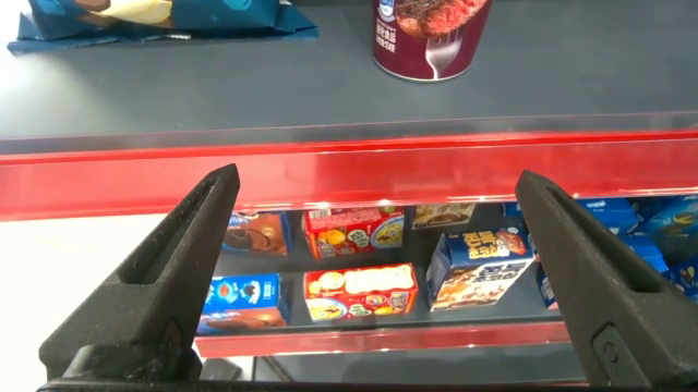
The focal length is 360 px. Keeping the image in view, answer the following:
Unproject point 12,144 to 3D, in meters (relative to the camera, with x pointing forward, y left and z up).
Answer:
(0.198, 0.189, 0.032)

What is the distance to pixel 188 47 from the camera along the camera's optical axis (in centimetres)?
24.6

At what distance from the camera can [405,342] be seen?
50.7 centimetres

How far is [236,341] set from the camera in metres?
0.50

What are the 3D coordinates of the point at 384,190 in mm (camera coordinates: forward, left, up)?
(214, -21, 6)

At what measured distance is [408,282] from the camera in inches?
18.19

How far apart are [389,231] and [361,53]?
13.16 inches

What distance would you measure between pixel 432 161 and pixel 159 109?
0.540 feet

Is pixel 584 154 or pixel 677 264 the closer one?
pixel 584 154

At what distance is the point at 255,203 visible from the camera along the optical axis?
214 mm

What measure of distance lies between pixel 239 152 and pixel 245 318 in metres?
0.33

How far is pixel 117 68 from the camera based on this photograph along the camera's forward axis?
0.23 m

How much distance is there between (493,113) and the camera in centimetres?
20.5

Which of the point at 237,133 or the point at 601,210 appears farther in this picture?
the point at 601,210

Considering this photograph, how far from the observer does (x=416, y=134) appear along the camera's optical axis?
7.96 inches

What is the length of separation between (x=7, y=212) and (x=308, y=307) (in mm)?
366

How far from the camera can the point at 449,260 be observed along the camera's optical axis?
0.41 meters

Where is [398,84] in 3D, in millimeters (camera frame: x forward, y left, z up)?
(220, -31, 72)

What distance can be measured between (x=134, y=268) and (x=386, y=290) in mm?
402

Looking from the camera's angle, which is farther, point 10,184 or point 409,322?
point 409,322

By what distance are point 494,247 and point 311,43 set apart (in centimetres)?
30.7
